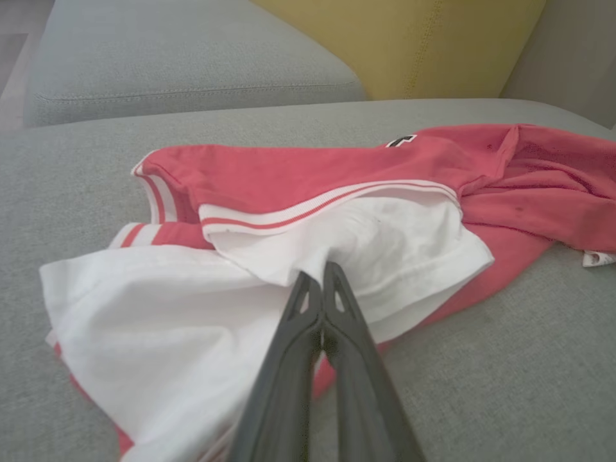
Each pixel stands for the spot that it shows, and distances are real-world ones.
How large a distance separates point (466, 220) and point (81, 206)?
24.8cm

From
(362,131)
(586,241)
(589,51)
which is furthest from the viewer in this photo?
(589,51)

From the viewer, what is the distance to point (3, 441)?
109mm

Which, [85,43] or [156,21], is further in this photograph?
[156,21]

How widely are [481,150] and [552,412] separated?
0.621 feet

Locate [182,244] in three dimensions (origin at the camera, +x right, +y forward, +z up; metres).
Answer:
(-0.057, 0.144, -0.006)

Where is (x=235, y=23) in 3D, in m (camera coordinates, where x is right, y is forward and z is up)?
(-0.145, 0.646, 0.419)

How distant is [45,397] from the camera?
0.121m

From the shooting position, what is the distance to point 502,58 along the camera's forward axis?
0.625 m

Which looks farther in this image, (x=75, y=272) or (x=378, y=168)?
(x=378, y=168)

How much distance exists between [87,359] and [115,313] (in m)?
0.018

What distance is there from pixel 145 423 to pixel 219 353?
0.034 metres

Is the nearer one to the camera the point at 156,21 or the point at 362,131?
the point at 362,131

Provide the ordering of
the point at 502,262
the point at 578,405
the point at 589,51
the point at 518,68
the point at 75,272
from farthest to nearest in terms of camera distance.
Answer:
the point at 518,68
the point at 589,51
the point at 502,262
the point at 578,405
the point at 75,272

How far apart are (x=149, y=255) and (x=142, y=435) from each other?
6.6 centimetres

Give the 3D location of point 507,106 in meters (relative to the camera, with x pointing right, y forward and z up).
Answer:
(0.310, 0.474, 0.194)

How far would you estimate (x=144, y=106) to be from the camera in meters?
0.449

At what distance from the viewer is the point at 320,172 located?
7.86 inches

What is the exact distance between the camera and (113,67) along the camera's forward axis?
457 millimetres

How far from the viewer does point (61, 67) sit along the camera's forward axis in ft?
1.484

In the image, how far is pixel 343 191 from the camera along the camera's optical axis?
0.181 meters

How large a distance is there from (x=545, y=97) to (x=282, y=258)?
79.1cm

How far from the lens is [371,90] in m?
0.668
